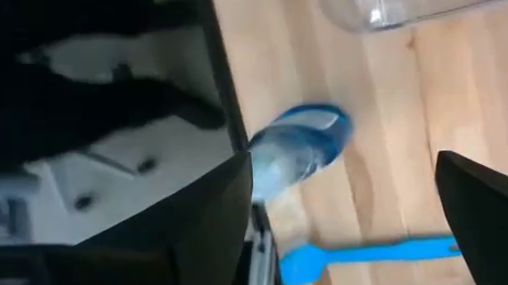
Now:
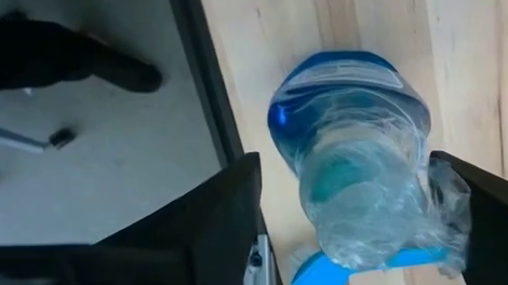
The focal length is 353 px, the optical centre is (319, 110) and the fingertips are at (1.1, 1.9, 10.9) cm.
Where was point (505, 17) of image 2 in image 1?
[426, 81]
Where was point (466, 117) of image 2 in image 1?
[406, 150]
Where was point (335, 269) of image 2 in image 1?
[315, 255]
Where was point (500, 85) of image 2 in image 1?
[428, 129]
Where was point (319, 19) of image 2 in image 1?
[302, 84]
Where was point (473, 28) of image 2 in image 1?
[405, 89]
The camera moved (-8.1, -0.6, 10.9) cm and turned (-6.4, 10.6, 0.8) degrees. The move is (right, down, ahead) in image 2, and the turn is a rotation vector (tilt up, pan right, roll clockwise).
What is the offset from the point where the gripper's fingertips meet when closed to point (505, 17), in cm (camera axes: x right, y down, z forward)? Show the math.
In image 1: (426, 81)
Lens distortion: small
With the camera's turn undone = (426, 81) rotated by (6.4, -10.6, -0.8) degrees = (358, 42)
Disparity in x = 358 - 505 = -147 px
Pixels from centre = 358 - 319 = 39 px
Depth = (focal length * move right - pixels from centre * move ahead) / disparity = (353 * (-8.1) - 39 * 10.9) / (-147) = (-2859.3 - 425.1) / (-147) = -3284.4 / (-147) = 22.3 cm
Right of the camera ~ 11.9 cm
Down from the camera ~ -5.9 cm
From the fingertips = (right, down, depth) - fingertips = (11.9, -5.9, 22.3) - (1.1, 1.9, 10.9) = (10.8, -7.8, 11.4) cm
If I closed now, would that point be between the fingertips? no
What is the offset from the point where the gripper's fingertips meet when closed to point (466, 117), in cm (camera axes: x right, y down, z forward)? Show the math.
In image 1: (406, 150)
Lens distortion: small
With the camera's turn undone = (406, 150) rotated by (6.4, -10.6, -0.8) degrees = (339, 109)
Disparity in x = 339 - 466 = -127 px
Pixels from centre = 339 - 319 = 20 px
Depth = (focal length * move right - pixels from centre * move ahead) / disparity = (353 * (-8.1) - 20 * 10.9) / (-127) = (-2859.3 - 218) / (-127) = -3077.3 / (-127) = 24.2 cm
Right of the camera = (x - centre x) * depth / focal length = (466 - 319) * 24.2 / 353 = 10.1 cm
Down from the camera = (y - centre y) * depth / focal length = (117 - 110) * 24.2 / 353 = 0.5 cm
From the fingertips = (right, down, depth) - fingertips = (10.1, 0.5, 24.2) - (1.1, 1.9, 10.9) = (9.0, -1.4, 13.3) cm
If I closed now, would that point be between the fingertips? no
